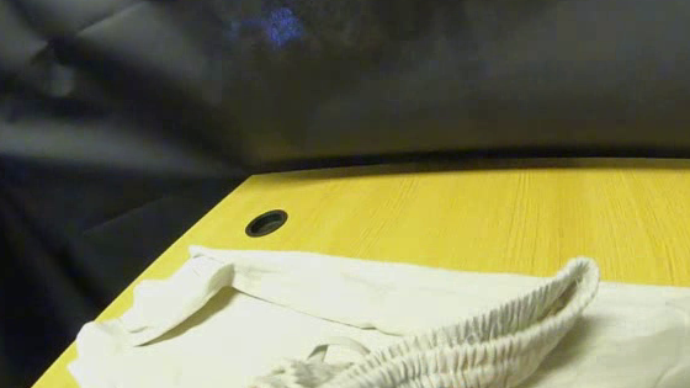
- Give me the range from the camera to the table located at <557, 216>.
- About 31.8cm
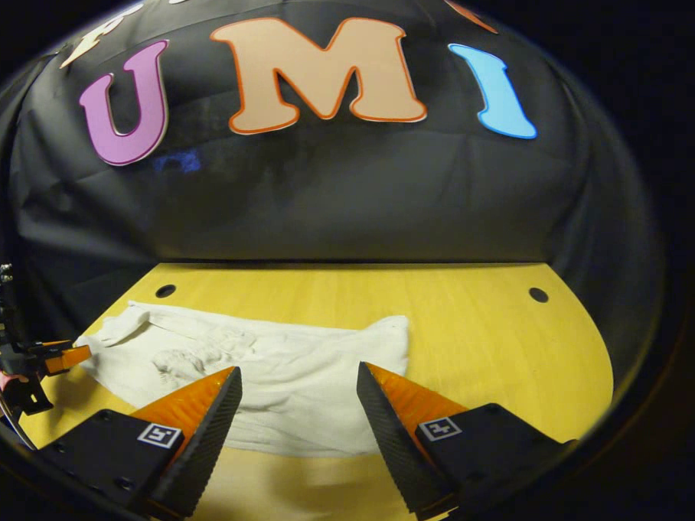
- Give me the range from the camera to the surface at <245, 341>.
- About 34.1cm
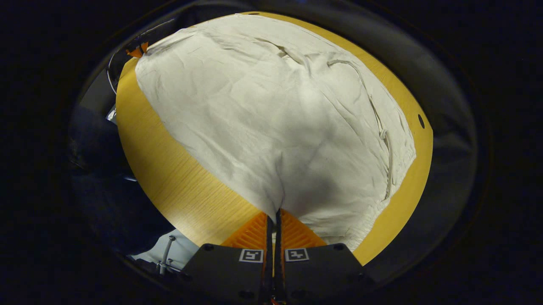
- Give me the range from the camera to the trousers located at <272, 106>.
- About 15.9cm
